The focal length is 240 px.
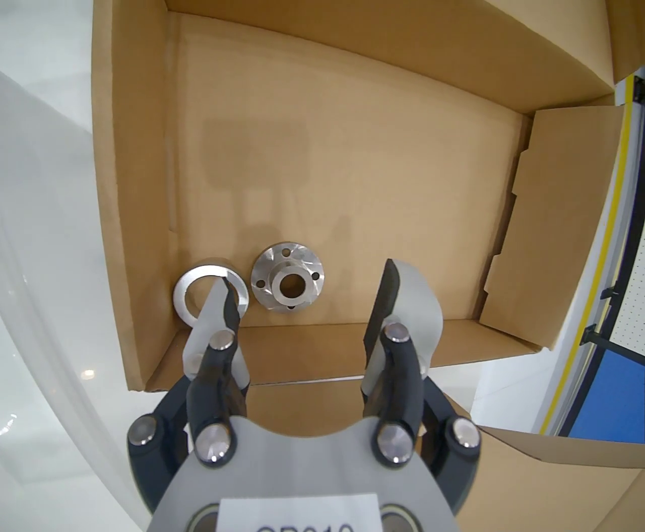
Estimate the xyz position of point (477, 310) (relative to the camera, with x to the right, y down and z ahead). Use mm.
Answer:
(169, 47, 251)

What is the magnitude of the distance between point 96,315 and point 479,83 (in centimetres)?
33.6

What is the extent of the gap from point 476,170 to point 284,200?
0.572ft

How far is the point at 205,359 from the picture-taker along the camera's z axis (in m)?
0.079

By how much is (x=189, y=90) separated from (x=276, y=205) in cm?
8.9

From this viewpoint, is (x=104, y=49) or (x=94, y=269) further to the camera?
(x=94, y=269)

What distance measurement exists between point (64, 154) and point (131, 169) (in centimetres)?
8.0

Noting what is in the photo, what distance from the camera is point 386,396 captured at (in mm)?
67

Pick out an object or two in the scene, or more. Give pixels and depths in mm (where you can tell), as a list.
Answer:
- metal ring [182, 296]
- metal flange [288, 280]: 187 mm

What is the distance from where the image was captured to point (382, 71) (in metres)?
0.167

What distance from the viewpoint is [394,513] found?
0.046 m

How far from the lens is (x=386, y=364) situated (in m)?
0.076

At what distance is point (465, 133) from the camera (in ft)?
0.641

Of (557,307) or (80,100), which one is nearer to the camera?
(80,100)

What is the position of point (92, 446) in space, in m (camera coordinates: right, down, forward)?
(-0.195, 0.155, 0.191)

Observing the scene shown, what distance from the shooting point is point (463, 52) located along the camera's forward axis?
143mm

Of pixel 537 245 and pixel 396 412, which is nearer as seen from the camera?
pixel 396 412

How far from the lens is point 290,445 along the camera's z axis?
55 mm
